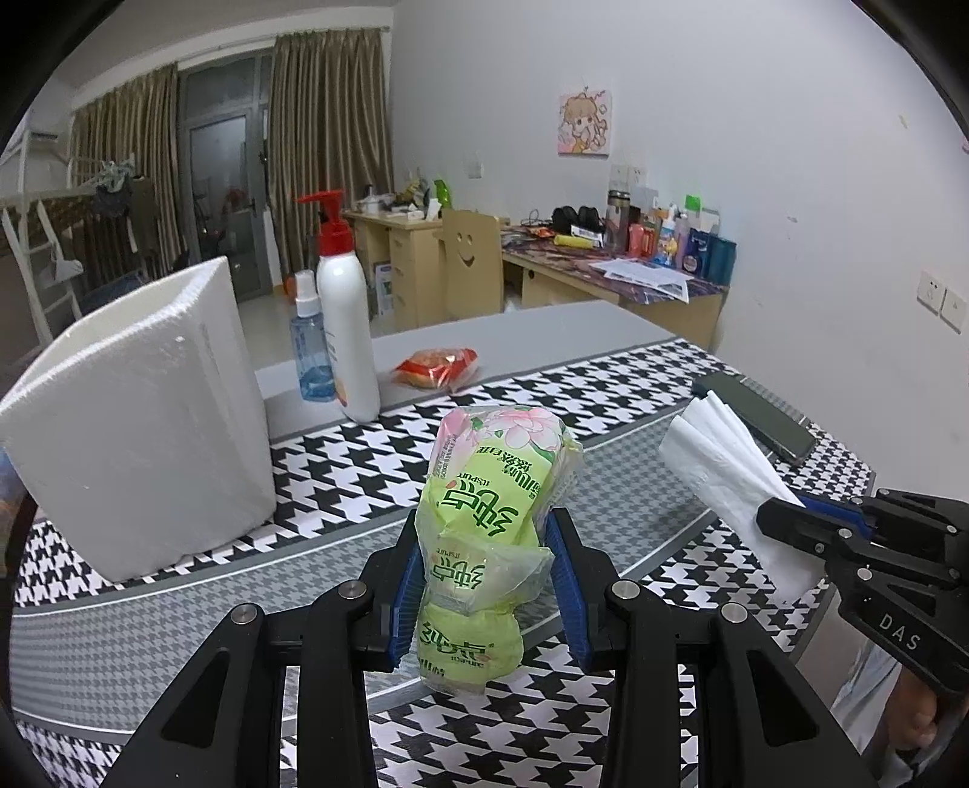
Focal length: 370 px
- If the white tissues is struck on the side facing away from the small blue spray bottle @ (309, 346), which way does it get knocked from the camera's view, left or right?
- Left.
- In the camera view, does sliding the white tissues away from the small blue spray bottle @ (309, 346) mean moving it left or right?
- Right.
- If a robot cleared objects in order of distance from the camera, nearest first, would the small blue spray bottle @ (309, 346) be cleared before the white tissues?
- No.
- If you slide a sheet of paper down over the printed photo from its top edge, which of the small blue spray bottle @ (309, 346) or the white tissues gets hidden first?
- The small blue spray bottle.
